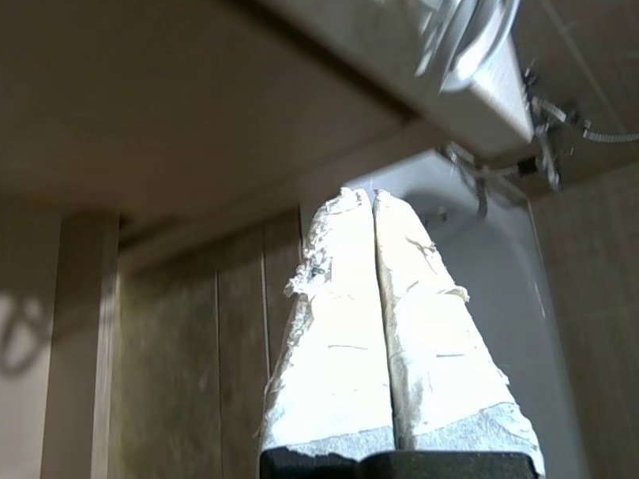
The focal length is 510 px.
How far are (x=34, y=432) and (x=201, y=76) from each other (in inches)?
20.48

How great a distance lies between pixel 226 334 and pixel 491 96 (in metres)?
0.418

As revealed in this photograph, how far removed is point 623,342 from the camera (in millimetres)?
1070

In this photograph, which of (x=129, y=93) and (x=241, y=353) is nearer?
(x=129, y=93)

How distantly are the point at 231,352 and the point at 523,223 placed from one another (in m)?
0.803

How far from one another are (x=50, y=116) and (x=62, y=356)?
380 millimetres

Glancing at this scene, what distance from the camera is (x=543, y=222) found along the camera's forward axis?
1233 millimetres

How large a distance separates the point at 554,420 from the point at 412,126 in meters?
0.872

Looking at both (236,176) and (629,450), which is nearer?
(236,176)

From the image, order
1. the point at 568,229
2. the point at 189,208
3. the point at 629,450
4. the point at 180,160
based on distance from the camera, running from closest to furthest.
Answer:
the point at 180,160
the point at 189,208
the point at 629,450
the point at 568,229

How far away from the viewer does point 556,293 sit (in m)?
1.176

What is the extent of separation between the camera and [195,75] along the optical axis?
0.319 metres

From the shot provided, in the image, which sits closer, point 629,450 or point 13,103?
point 13,103

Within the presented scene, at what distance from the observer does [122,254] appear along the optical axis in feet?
2.218

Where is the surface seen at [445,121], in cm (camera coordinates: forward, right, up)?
(35.0, 8.7, 8.2)

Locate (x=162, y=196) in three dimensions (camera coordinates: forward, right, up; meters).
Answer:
(0.504, -0.154, 0.043)

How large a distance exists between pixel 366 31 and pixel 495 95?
13.0 centimetres

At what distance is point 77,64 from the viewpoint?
0.998 ft

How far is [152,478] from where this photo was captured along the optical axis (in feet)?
2.192

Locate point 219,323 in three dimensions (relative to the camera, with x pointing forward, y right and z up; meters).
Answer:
(0.629, -0.122, -0.104)

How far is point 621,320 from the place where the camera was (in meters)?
1.081

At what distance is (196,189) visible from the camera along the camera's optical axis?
1.619ft

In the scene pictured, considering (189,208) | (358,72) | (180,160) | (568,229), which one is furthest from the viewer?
(568,229)
